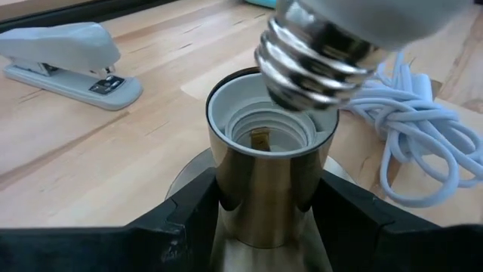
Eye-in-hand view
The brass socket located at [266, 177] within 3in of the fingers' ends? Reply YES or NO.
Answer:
YES
